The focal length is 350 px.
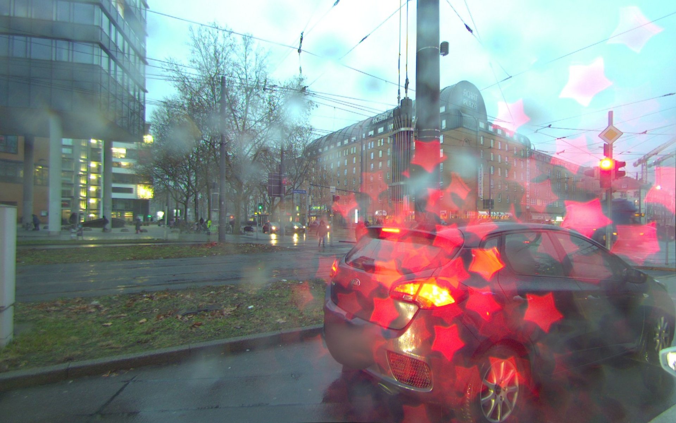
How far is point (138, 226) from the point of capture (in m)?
36.1

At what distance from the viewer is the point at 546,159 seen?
10.9m

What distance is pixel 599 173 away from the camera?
28.3 metres

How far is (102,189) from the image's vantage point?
1492 inches

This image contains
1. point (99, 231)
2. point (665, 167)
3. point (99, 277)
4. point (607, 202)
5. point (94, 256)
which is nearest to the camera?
point (99, 277)

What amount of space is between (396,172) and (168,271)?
7.55 m

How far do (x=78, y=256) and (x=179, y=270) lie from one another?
6058 millimetres

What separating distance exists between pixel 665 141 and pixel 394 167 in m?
8.44

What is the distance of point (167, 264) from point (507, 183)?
80902 millimetres

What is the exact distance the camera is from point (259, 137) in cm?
3448

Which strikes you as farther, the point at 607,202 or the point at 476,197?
the point at 476,197

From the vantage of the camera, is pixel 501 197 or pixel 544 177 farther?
pixel 501 197

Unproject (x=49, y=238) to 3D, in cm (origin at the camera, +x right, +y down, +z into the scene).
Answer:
(-1992, 158, 2373)

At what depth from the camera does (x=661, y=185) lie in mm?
9408

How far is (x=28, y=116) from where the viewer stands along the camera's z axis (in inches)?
1228

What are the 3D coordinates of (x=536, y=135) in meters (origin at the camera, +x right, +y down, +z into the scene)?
(6.23, -2.41, 11.02)

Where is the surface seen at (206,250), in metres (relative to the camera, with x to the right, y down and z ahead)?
(-6.20, 1.61, 15.99)

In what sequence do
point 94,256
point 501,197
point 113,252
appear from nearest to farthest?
point 94,256 → point 113,252 → point 501,197

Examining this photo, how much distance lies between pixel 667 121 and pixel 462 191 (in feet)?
195

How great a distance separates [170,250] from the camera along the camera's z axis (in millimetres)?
15799

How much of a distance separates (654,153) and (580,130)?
1877 millimetres

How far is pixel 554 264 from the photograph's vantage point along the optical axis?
9.92 feet
